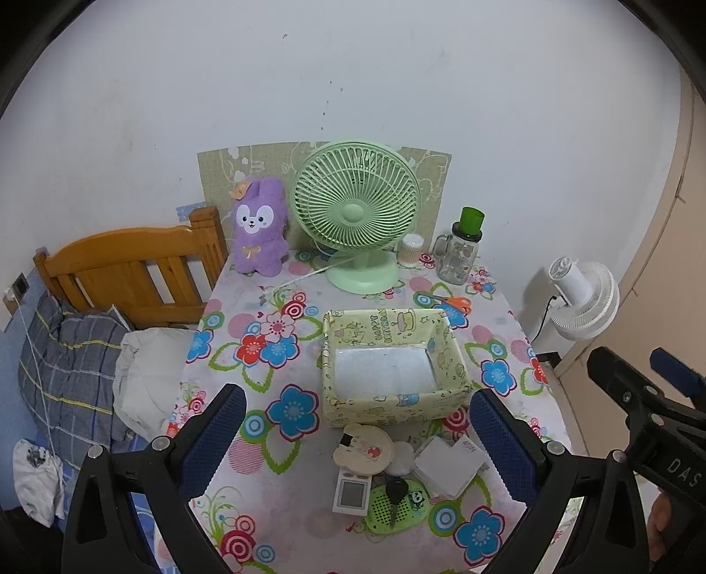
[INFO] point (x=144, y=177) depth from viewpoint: 47.8 cm
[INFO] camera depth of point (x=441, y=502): 30.1 cm
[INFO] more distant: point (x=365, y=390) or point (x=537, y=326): point (x=537, y=326)
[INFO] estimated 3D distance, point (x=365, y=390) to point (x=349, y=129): 52.5 cm
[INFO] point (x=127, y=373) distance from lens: 46.6 cm
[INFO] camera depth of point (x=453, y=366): 37.8 cm
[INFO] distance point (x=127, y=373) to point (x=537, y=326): 124.0 cm
